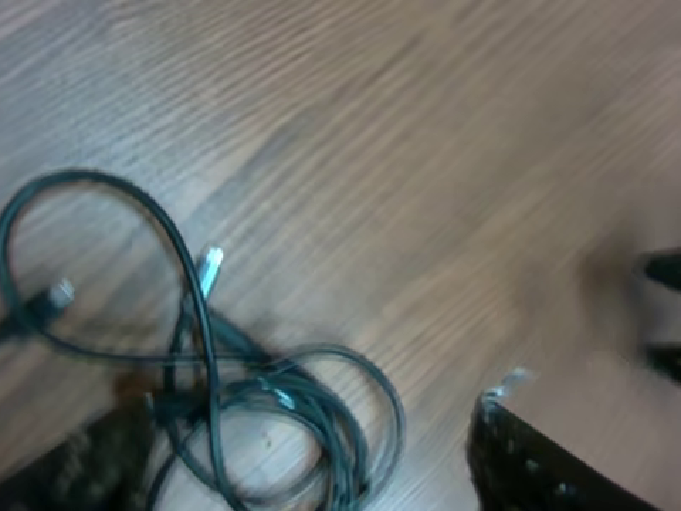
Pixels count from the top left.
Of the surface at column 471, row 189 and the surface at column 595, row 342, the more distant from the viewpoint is the surface at column 595, row 342.
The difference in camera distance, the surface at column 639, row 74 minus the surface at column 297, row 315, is 13.1 centimetres.
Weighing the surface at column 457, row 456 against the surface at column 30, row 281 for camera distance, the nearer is the surface at column 30, row 281.
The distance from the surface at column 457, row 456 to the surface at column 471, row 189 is 17.2 centimetres.
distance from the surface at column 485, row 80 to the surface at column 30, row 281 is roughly 29.1 centimetres
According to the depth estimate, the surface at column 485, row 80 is 31.2 centimetres from the camera.
